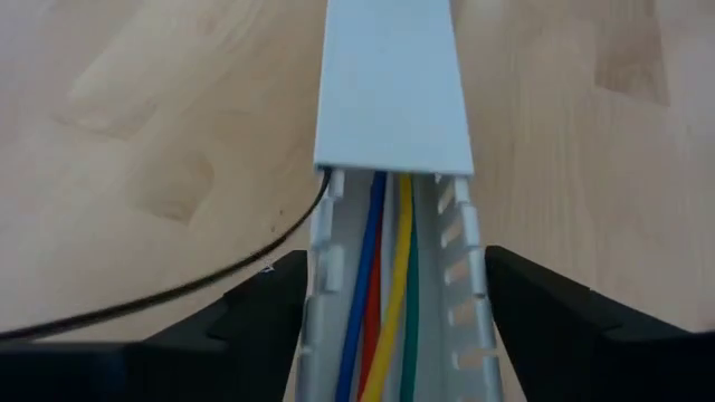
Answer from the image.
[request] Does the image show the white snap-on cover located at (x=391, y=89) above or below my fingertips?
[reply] above
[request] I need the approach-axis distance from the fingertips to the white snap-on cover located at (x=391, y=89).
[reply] 22 mm
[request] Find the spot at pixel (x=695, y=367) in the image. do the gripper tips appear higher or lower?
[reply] higher
